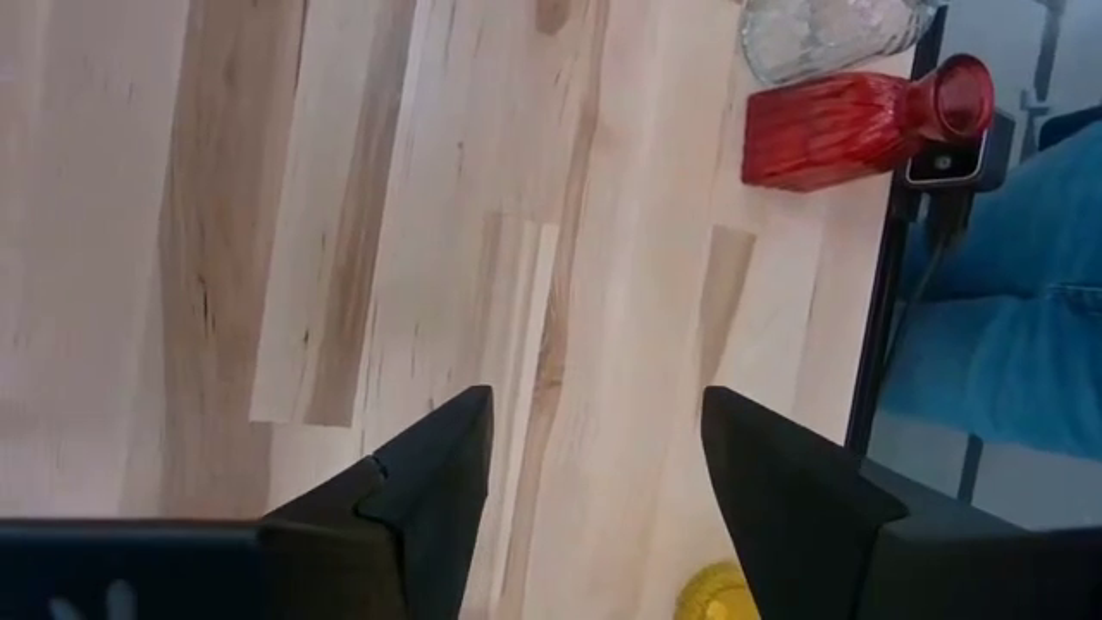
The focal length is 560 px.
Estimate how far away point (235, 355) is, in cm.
24.5
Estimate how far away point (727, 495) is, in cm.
9.5
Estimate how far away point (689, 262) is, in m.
0.32
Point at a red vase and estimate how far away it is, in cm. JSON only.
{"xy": [839, 126], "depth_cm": 27.2}
